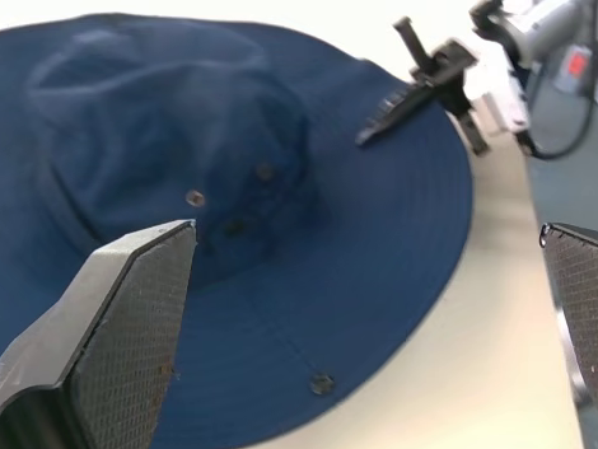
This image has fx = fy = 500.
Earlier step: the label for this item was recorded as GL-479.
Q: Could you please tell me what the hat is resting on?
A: The hat is resting on a pale, cream-white surface.
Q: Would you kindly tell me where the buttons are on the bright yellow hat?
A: The hat is actually dark blue rather than bright yellow, and it has small round metal fittings on its crown and brim.
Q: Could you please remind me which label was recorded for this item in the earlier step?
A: The label recorded for this item was GL-479.
Q: how far apart the surface at x=272, y=267 and the cap at x=172, y=172
A: 7.8 centimeters
Q: What's the depth of the cap at x=172, y=172 in this frame?
A: 26.7 centimeters
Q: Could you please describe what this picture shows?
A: A dark blue wide-brimmed fabric hat lies on a pale surface, with gripper fingers at the left and right edges and a black and white mechanical device at the upper right.
